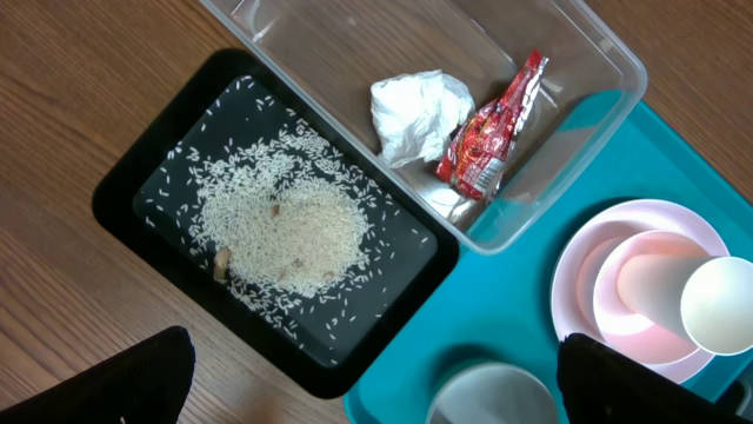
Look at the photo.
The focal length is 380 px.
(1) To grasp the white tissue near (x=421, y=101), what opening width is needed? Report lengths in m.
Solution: About 0.086 meters.
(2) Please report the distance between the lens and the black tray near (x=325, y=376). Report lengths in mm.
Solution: The depth is 357 millimeters.
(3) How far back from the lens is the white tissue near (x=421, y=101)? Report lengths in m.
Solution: It's about 0.310 meters away.
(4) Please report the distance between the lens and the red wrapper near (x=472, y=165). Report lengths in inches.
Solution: It's 12.9 inches away.
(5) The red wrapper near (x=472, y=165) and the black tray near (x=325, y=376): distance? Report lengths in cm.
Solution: Straight line: 23.5 centimeters.
